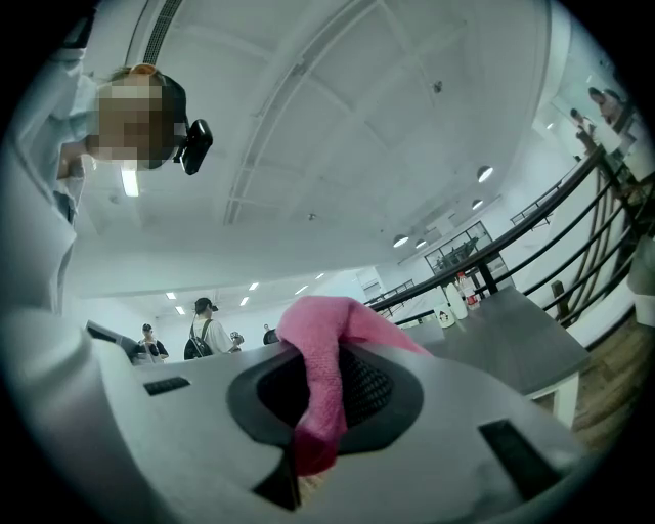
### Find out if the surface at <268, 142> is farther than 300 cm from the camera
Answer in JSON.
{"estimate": false}

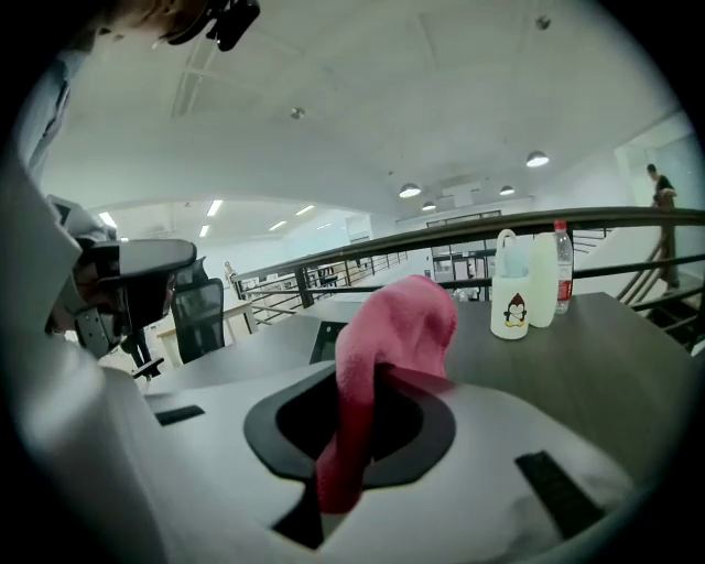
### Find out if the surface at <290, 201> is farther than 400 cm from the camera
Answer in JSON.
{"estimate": false}

